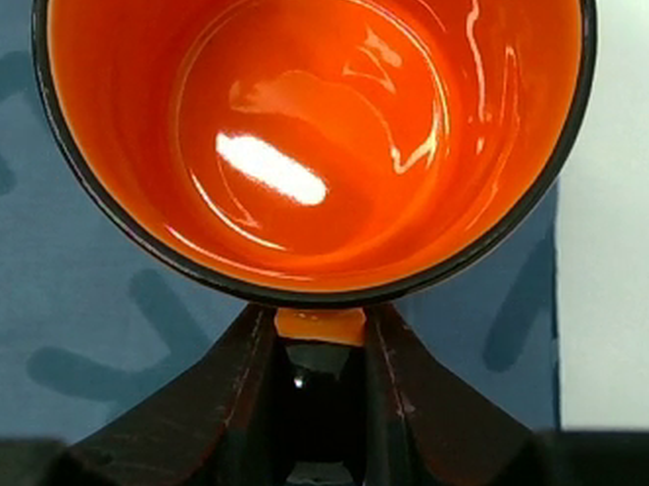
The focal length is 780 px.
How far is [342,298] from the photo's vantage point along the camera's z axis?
0.117m

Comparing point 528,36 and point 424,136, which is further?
point 424,136

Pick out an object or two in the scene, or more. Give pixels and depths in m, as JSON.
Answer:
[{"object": "mug", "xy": [326, 34], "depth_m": 0.154}]

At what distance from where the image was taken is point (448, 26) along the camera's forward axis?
148 mm

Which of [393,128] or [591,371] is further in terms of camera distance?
[591,371]

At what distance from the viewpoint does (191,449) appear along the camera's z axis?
0.077m

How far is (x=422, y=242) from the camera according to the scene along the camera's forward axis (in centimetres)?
13.8

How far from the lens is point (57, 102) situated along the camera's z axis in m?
0.110

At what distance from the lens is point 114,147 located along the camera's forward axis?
4.95 inches

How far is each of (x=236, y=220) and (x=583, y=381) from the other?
0.145 metres

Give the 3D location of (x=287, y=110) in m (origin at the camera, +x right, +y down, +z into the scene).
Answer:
(-0.007, -0.026, 0.153)

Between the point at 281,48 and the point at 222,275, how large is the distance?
58 mm

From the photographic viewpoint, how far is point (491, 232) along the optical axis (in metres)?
0.113

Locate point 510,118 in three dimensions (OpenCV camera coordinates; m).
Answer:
(0.033, -0.022, 0.135)

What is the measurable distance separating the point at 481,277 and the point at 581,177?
0.048 meters

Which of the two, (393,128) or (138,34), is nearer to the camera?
(138,34)

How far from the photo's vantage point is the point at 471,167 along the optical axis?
5.70 inches

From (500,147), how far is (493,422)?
0.206ft
